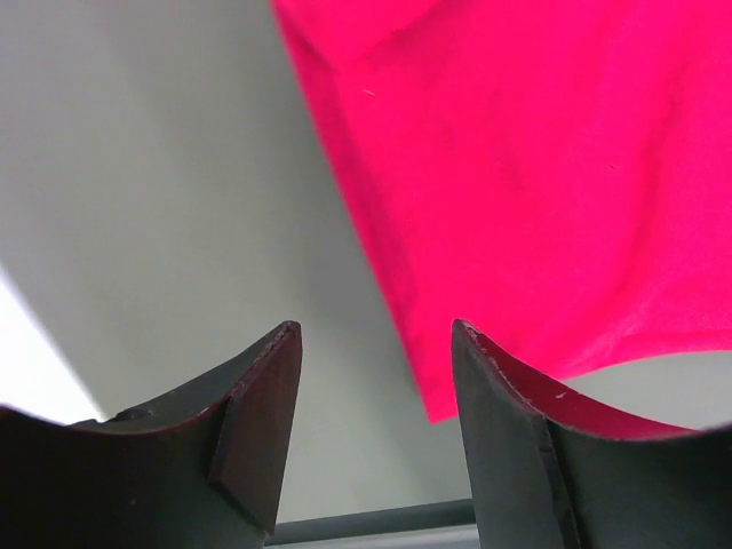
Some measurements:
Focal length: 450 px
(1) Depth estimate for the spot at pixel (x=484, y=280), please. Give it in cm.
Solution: 17.8 cm
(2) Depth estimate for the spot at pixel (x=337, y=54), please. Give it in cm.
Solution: 15.0 cm
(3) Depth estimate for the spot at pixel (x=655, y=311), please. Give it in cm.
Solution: 16.7 cm
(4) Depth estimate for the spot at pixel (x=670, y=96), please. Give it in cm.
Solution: 14.1 cm
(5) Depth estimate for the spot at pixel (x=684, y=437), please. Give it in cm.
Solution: 4.0 cm
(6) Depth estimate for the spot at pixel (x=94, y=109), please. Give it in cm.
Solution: 19.6 cm
